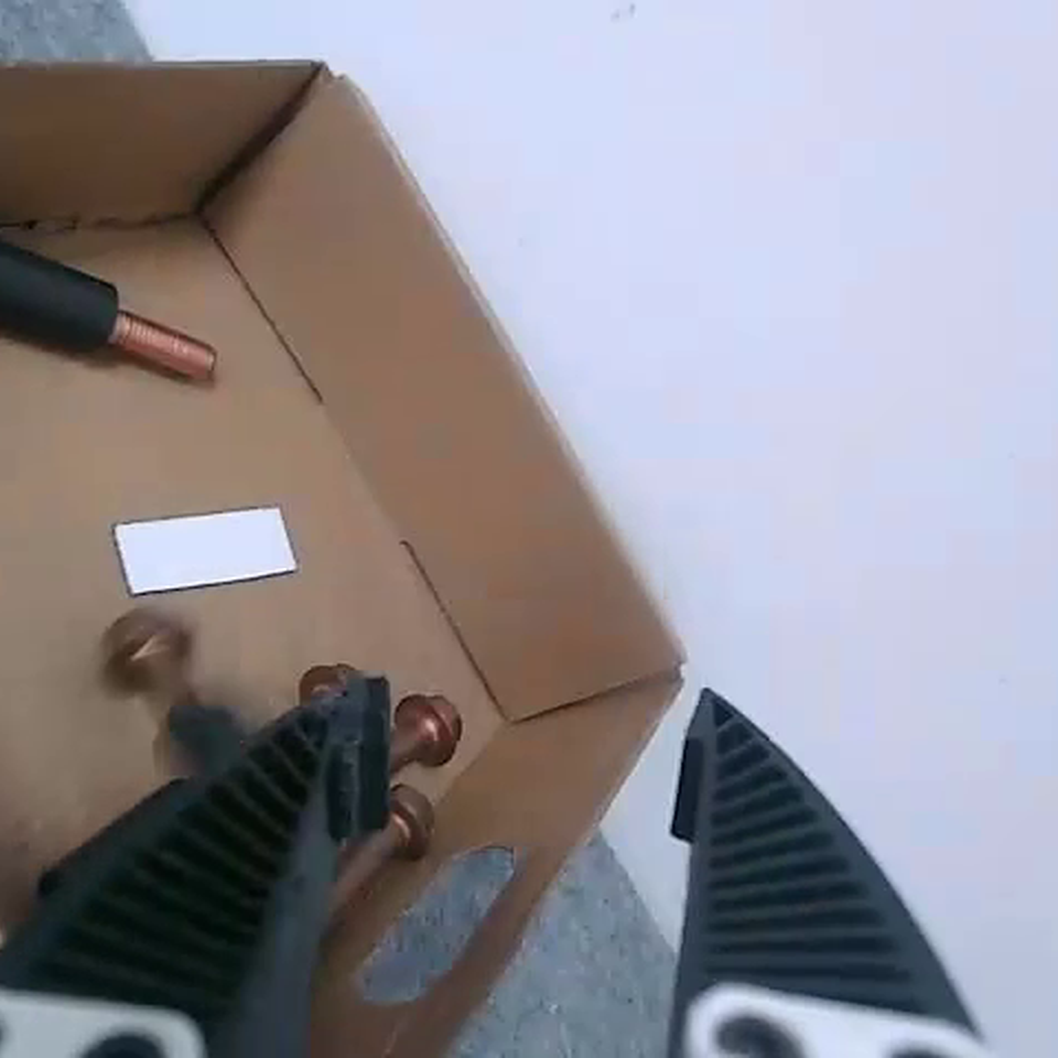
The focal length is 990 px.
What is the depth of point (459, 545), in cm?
29.3
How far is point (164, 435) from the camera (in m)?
0.254
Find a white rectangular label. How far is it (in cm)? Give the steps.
Location: (203, 554)
Edge pixels: (201, 515), (210, 587)
Apparent size = √((210 - 201)² + (587 - 515)²) = 73 px
Physical size ≈ 1.9 cm
Distance from the camera = focal length × physical size / apparent size = 990 × 1.9 / 73 = 25.8 cm
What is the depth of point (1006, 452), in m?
0.242
